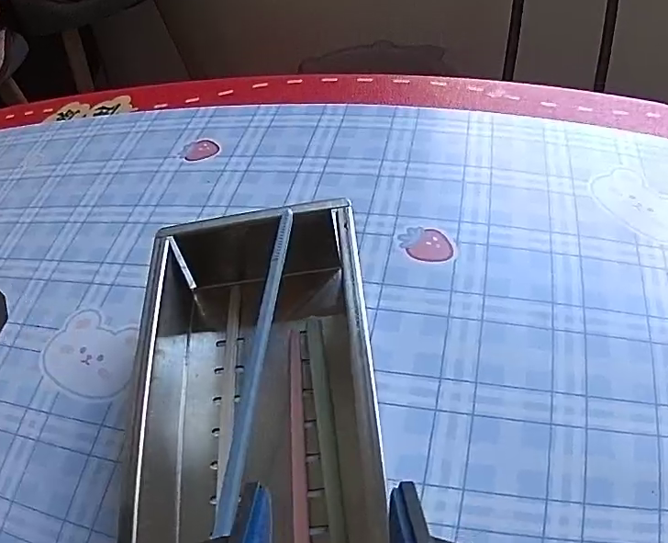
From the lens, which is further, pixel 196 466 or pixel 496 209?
pixel 496 209

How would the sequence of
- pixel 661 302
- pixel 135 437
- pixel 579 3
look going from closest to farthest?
pixel 135 437 < pixel 661 302 < pixel 579 3

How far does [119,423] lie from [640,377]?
25.2cm

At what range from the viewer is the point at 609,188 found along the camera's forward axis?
32.1 cm

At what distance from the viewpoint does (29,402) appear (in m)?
0.267

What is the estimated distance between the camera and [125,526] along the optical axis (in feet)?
0.585

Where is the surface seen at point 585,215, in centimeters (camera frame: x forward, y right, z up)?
(30.8, 14.7, 3.6)

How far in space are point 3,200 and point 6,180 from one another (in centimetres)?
3.1

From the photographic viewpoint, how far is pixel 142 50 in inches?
45.47

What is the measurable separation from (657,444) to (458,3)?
1024 millimetres

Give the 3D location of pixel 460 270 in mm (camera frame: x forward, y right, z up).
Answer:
(290, 66, 1)

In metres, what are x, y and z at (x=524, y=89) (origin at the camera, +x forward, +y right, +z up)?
(0.404, 0.145, 0.144)

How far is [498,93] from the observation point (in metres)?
0.401

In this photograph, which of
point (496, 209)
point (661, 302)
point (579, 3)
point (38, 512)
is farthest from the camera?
point (579, 3)

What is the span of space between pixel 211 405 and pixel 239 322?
0.048 metres

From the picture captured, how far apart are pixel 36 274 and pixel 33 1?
774mm

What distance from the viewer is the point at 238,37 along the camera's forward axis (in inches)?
45.62

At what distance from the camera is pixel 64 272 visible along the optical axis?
0.330 metres

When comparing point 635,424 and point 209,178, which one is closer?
point 635,424

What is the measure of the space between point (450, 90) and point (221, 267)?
23.3 cm

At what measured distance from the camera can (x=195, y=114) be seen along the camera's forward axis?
16.87 inches

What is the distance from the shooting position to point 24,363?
0.938ft

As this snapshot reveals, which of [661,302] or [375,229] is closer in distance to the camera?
[661,302]
